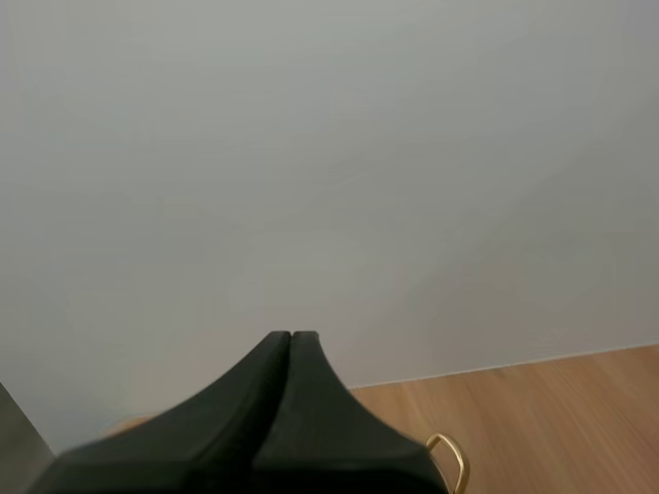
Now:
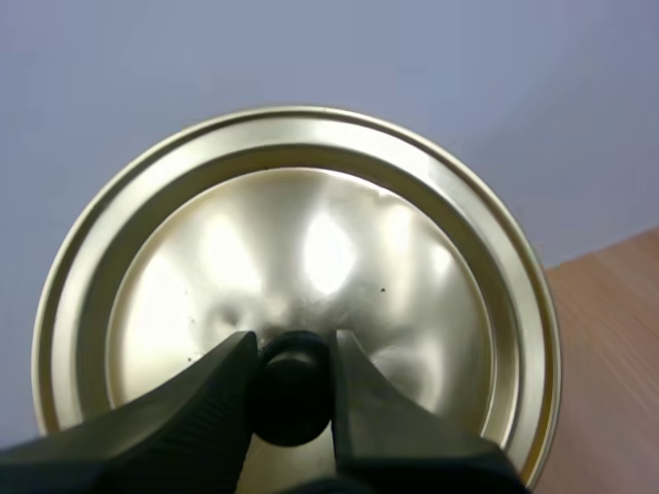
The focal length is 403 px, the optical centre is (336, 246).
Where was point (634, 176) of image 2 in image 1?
[622, 272]
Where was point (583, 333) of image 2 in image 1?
[571, 397]
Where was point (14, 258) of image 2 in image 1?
[179, 224]
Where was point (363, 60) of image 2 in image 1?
[411, 146]
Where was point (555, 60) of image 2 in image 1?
[541, 167]
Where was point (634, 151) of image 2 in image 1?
[618, 250]
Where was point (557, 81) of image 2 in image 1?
[544, 183]
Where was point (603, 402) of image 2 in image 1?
[578, 451]
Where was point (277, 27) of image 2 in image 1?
[364, 120]
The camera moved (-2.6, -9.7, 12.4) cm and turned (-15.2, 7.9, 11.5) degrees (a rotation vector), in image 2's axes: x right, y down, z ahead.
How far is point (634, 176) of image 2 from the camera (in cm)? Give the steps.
Match in image 1: (622, 272)
Lens distortion: small
Without the rotation = (622, 272) rotated by (15.2, -7.9, -11.5) degrees = (543, 117)
Shift in x = 543 − 634 = -91 px
Pixels from centre = 543 − 336 = 207 px
Depth = (focal length × move right − pixels from centre × move ahead) / shift = (403 × (-2.6) − 207 × 12.4) / (-91) = (-1047.8 − 2566.8) / (-91) = -3614.6 / (-91) = 39.7 cm
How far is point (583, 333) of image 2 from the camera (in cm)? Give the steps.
Match in image 1: (571, 397)
Lens distortion: small
Without the rotation = (571, 397) rotated by (15.2, -7.9, -11.5) degrees = (505, 240)
Shift in y = 240 − 333 = -93 px
Pixels from centre = 240 − 246 = -6 px
Depth = (focal length × move down − pixels from centre × move ahead) / shift = (403 × (-9.7) − (-6) × 12.4) / (-93) = (-3909.1 − (-74.4)) / (-93) = -3834.7 / (-93) = 41.2 cm
